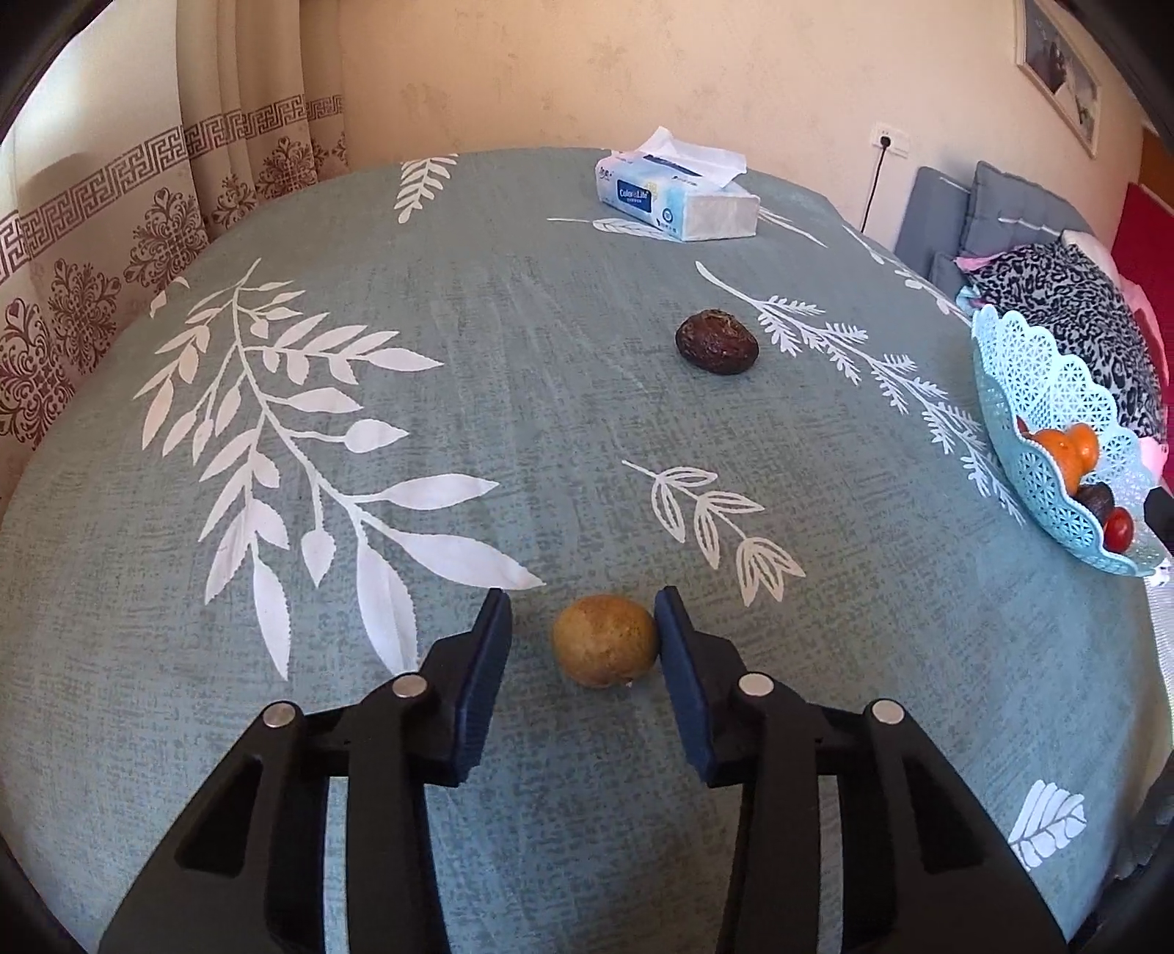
1. Starting a slow upward pan at the bottom of the picture, which would a viewer see before the other: the dark wrinkled fruit at pixel 715,343 or the tissue pack?
the dark wrinkled fruit
2. Taking the top-left corner as the origin, which would have the maximum y pixel coordinate, the dark wrinkled fruit at pixel 715,343 or the small round yellow-brown fruit at pixel 605,641?
the small round yellow-brown fruit
3. Would a negative result for the width of the tissue pack minus the width of the small round yellow-brown fruit at pixel 605,641 indicate a calculation mistake?
yes
